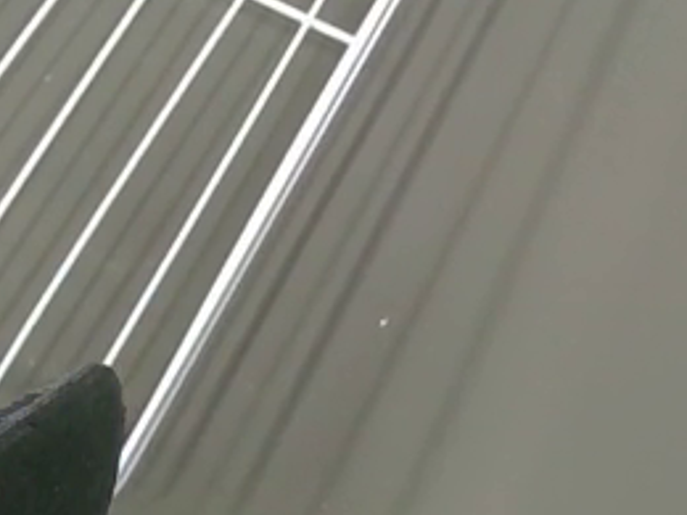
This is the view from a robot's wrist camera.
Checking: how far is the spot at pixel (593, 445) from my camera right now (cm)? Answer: About 38.4 cm.
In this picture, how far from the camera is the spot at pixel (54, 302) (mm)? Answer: About 385 mm.
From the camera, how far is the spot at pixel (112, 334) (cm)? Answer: About 38.3 cm.
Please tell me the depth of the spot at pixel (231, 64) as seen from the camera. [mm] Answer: About 421 mm.
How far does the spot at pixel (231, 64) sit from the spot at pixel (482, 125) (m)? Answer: About 0.104 m.
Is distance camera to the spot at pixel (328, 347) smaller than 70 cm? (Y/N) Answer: Y.
